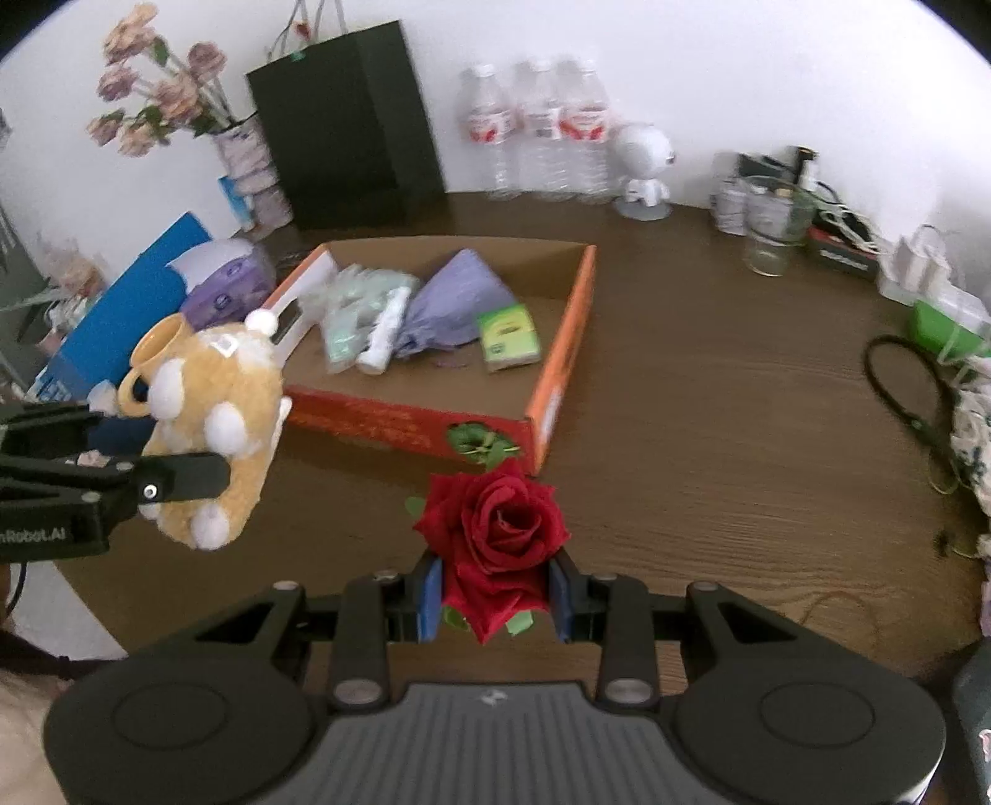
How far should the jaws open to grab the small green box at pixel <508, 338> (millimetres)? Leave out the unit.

53

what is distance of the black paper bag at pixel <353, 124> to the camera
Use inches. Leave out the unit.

20.4

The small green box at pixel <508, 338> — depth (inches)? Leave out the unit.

16.6

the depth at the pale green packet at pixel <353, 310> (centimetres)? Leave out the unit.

45.4

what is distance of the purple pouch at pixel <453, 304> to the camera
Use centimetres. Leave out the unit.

44.2

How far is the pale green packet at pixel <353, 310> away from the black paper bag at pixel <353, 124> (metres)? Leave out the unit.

0.327

